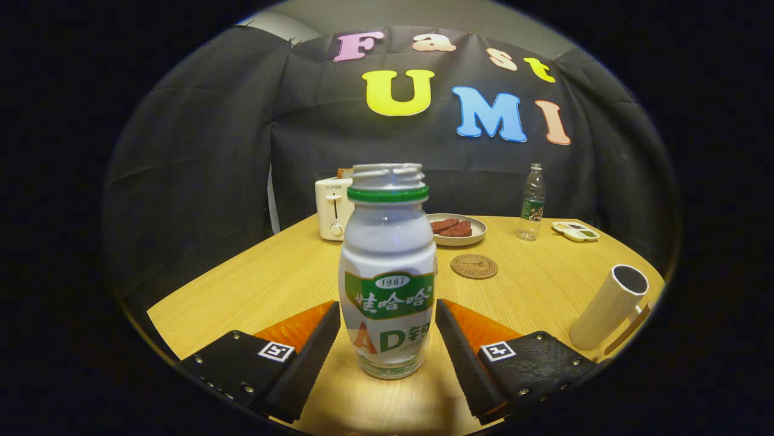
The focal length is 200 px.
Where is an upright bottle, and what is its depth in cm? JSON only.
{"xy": [387, 272], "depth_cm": 9.1}
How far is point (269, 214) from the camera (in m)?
0.793
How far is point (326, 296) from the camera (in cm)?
24.9
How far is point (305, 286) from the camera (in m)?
0.268
